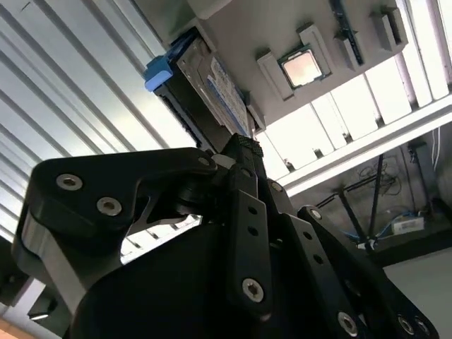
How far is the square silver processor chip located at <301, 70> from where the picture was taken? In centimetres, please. approximately 28.7 cm
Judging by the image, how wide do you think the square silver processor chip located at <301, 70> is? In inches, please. approximately 1.2 in
